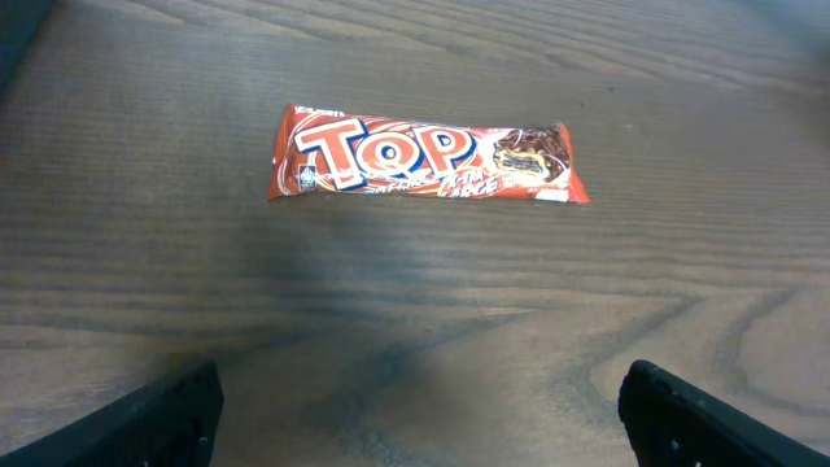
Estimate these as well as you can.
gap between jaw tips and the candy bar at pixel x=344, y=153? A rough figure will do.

14 cm

